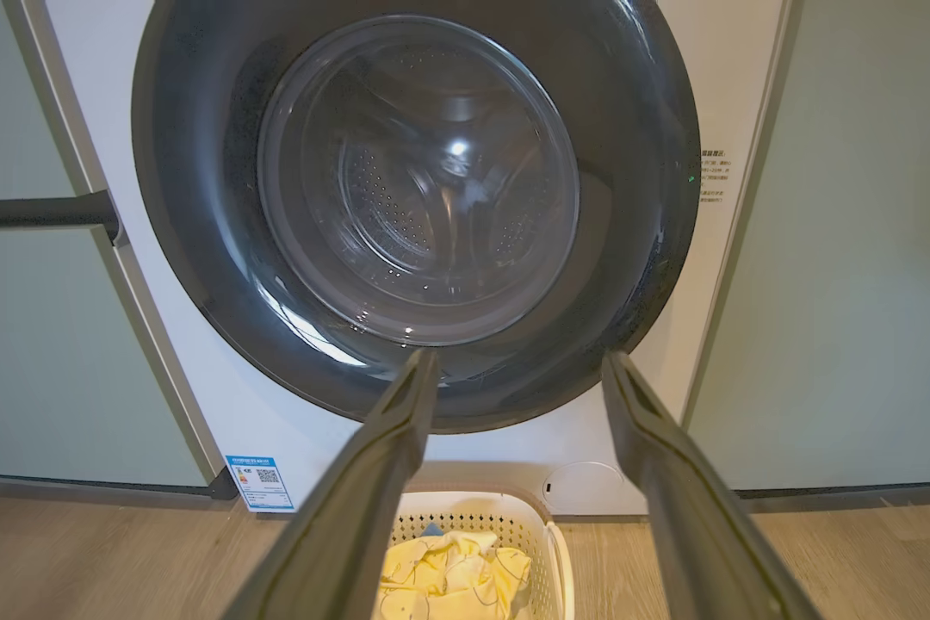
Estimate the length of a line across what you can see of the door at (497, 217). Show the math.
Actual size ~ 47.9 cm
Endpoints: (148, 217), (696, 217)
Apparent size = 696 - 148 = 548 px
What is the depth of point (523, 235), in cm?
41.1
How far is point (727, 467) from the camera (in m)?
0.568
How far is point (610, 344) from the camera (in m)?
0.413
